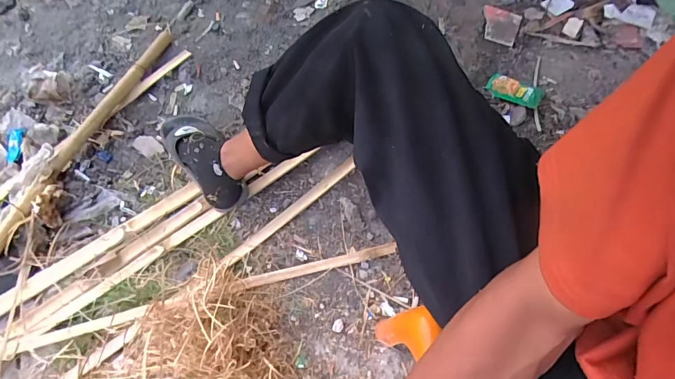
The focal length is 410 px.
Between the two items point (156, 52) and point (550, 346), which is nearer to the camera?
point (550, 346)

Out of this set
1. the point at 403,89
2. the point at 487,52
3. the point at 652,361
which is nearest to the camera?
the point at 652,361

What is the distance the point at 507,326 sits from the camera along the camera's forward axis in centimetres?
31.1

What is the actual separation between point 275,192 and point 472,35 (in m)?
0.632

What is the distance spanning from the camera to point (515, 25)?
104.0 cm

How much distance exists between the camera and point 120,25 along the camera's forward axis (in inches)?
44.50

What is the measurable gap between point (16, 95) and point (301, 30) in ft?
2.372

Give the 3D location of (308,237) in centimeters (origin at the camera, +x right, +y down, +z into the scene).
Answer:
(-5.5, 9.1, 77.1)

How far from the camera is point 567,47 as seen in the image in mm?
1016

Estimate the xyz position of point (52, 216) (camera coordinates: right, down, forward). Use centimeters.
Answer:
(-54.5, 5.2, 78.2)

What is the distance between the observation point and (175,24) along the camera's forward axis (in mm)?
1118

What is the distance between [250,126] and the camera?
0.613 meters

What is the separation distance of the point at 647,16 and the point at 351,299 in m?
1.046

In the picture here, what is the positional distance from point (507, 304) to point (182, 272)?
58.7 centimetres

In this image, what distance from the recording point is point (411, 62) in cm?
42.2

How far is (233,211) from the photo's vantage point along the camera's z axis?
0.791m

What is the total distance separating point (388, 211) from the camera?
1.507 feet

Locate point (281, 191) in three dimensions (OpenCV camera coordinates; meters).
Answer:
(-0.114, 0.003, 0.826)

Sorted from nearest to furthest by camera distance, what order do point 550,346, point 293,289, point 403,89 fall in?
point 550,346 → point 403,89 → point 293,289

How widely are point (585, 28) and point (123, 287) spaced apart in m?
1.205

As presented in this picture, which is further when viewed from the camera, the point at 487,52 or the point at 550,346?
the point at 487,52

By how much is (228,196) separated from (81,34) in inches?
30.43

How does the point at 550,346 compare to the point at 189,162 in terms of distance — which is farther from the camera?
the point at 189,162
